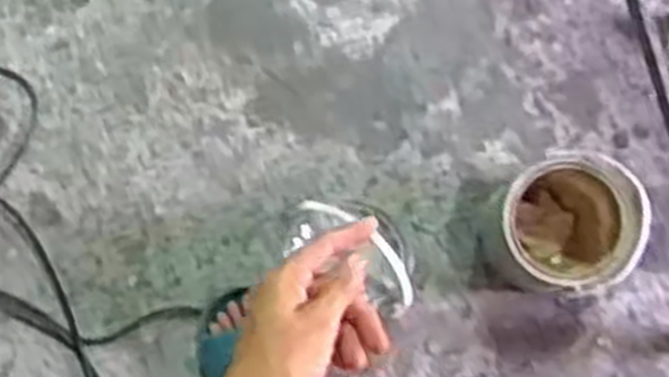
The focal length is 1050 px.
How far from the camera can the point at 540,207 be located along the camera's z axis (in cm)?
151.7

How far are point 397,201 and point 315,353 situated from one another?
97.1 centimetres

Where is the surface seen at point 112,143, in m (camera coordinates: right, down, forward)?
(-0.330, -0.068, 1.539)

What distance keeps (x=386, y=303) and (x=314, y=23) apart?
47.1 cm

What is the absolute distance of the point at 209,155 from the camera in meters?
1.539

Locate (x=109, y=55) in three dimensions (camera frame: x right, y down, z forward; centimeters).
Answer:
(-34.1, -20.2, 156.2)

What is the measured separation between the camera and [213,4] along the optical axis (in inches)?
62.37

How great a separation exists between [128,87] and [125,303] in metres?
0.319

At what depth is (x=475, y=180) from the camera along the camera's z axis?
1.553 meters

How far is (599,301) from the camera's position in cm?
154.1

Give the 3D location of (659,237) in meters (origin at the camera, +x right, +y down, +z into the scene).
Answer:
(0.486, 0.072, 1.595)

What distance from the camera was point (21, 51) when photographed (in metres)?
1.560

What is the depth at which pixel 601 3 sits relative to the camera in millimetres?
1607

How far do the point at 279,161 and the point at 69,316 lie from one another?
14.78 inches

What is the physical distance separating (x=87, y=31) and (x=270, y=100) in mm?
299

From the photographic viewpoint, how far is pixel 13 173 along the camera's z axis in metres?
1.532

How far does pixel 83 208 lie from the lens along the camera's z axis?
152.8 cm

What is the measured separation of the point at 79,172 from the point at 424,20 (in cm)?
56.7
